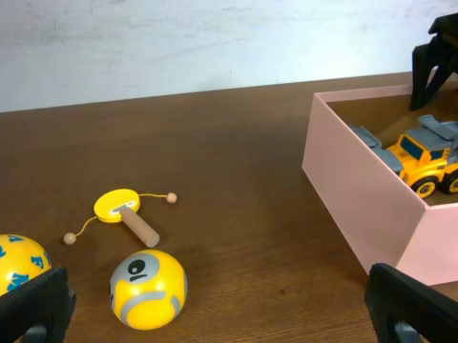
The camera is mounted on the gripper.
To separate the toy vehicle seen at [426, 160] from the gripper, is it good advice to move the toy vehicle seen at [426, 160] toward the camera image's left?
No.
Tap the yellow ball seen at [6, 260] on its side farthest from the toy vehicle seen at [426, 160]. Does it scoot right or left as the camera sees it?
Right.
